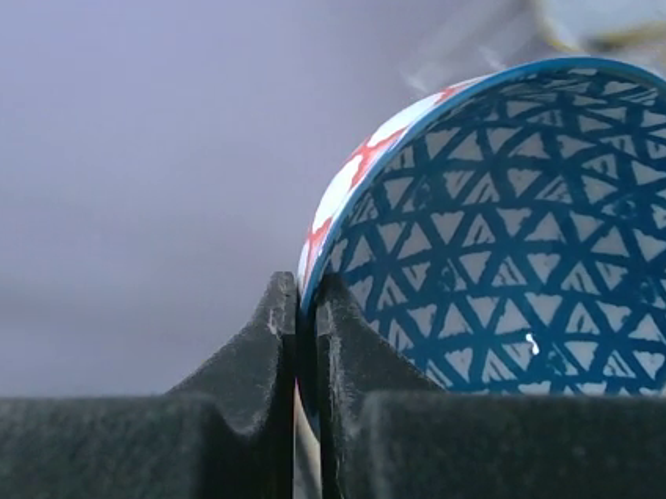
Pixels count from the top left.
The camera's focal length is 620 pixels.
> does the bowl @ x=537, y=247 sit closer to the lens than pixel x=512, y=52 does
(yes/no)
yes
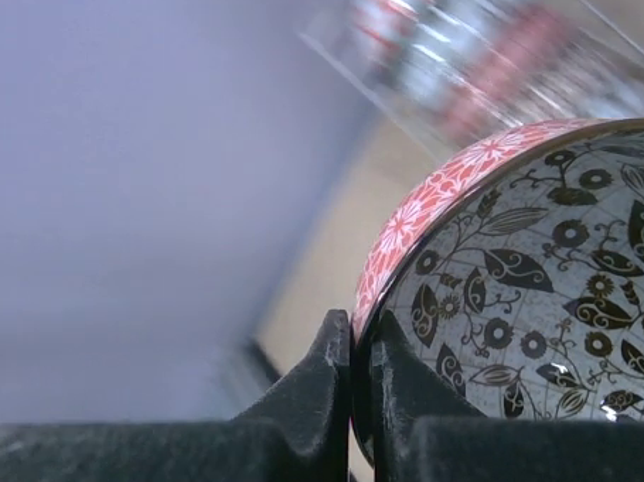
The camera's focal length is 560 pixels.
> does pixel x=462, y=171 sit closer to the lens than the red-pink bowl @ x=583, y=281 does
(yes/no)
yes
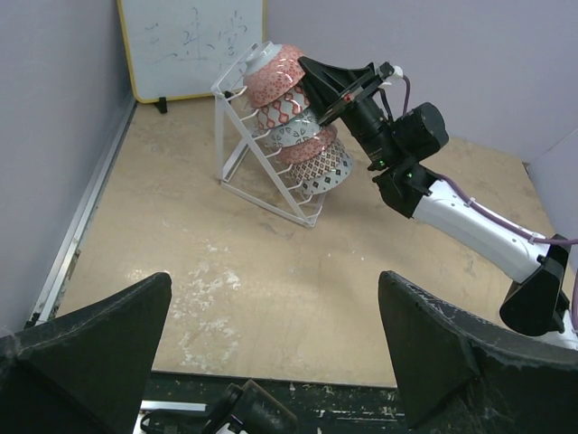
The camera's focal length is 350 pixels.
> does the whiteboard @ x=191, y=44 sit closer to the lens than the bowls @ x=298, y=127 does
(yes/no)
no
